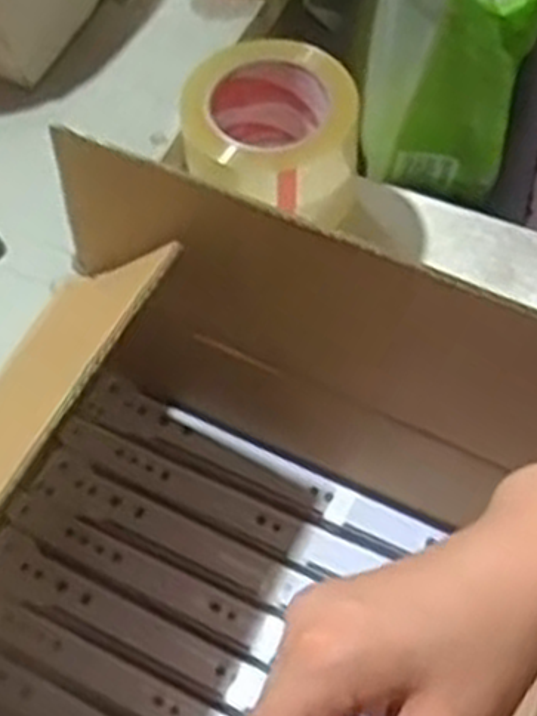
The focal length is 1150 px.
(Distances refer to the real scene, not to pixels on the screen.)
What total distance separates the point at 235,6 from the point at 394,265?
1.266 feet

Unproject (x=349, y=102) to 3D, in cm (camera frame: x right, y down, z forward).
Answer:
(5.4, -16.8, 74.6)

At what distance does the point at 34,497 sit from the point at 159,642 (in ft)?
0.375

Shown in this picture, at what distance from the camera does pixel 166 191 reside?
539mm

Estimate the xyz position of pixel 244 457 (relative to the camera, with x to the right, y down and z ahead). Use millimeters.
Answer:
(-14, 59, 691)

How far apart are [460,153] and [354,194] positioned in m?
0.094

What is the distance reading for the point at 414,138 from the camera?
2.737 ft

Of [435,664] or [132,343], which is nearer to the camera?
[435,664]

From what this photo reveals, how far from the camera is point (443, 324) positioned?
51.4 centimetres

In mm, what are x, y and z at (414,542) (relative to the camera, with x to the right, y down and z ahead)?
(84, 105, 665)

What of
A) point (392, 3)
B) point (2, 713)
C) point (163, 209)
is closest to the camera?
point (163, 209)

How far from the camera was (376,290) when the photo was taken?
0.518 meters

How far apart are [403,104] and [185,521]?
0.341 m

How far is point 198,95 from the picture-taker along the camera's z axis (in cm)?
72.3

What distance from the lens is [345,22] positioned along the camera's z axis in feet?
3.252

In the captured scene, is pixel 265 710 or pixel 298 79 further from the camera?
pixel 298 79

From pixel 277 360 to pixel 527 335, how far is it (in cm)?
15.9

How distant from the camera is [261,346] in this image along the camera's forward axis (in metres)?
0.608

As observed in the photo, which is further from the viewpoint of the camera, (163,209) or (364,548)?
(364,548)

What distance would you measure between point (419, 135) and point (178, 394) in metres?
0.283

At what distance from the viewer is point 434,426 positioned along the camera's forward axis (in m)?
0.582

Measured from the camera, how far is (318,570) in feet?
2.161

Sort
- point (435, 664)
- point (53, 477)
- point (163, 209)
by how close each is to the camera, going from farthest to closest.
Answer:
1. point (53, 477)
2. point (163, 209)
3. point (435, 664)
